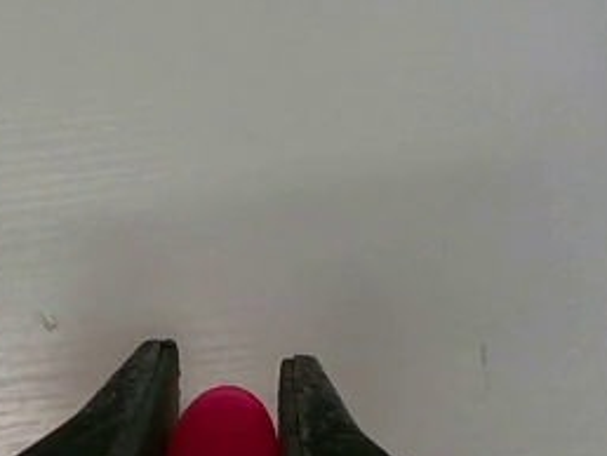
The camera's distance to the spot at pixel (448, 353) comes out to 33.1 centimeters.
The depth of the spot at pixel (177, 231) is 31.8 centimeters.
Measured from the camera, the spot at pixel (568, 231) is 34.6 centimeters away.
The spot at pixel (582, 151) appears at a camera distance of 35.0 centimeters.
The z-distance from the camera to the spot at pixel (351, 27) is 33.9 centimeters.
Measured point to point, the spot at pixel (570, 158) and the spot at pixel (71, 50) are 18.5 centimeters apart.
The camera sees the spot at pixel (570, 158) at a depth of 34.9 centimeters.
